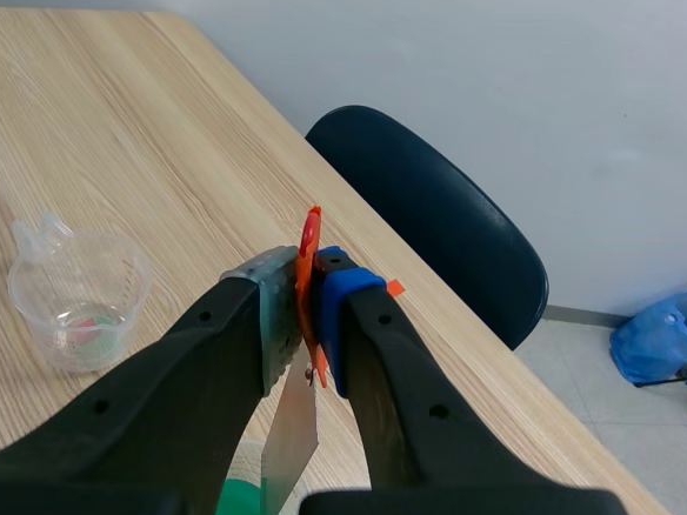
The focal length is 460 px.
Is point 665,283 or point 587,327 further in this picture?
point 587,327

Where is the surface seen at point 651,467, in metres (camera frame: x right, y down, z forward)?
(0.992, 0.677, 1.451)

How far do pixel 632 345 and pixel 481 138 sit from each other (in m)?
1.112

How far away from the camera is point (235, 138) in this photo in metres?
0.645

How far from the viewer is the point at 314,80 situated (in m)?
0.932

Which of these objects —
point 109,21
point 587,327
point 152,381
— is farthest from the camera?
point 587,327

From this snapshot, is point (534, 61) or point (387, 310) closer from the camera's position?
point (387, 310)

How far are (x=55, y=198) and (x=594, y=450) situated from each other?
2.115ft

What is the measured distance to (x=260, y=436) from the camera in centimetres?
39.3

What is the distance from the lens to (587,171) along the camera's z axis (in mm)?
1178

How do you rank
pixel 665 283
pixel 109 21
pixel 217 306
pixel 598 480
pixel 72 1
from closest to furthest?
pixel 217 306
pixel 598 480
pixel 109 21
pixel 72 1
pixel 665 283

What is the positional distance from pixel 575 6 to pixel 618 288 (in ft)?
3.520

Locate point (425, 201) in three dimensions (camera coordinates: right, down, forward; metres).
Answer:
(0.116, -0.079, 0.649)

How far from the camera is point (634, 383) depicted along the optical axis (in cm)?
166.4

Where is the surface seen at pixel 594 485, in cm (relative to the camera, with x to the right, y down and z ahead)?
(26.3, 23.8, 47.3)

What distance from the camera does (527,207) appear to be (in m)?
1.256

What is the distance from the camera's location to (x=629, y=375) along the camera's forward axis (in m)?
1.663

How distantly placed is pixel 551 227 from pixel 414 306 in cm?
94.4

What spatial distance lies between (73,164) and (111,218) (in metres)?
0.092

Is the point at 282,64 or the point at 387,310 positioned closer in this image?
the point at 387,310

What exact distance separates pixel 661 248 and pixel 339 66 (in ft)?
3.964

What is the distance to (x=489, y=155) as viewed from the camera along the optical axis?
111.4cm

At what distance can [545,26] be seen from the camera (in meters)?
0.884
